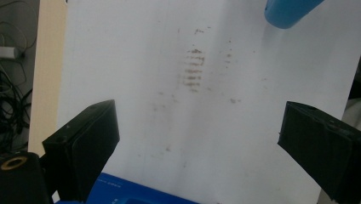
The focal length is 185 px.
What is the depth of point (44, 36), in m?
0.396
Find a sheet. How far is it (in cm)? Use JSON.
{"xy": [213, 105], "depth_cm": 31.5}
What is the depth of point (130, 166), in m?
0.354
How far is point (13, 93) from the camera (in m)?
1.381
